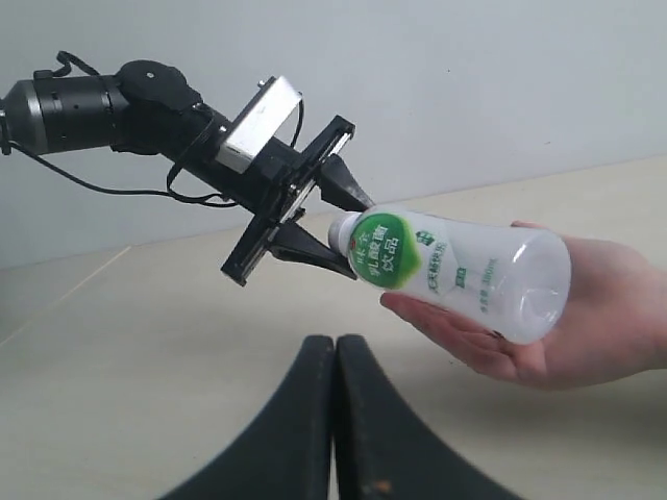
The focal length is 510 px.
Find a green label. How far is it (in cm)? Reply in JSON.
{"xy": [383, 252], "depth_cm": 29.7}
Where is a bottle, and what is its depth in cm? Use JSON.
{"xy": [503, 276], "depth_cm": 24.5}
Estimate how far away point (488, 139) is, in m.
0.682
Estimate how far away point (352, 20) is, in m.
0.659
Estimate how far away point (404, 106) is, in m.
0.699
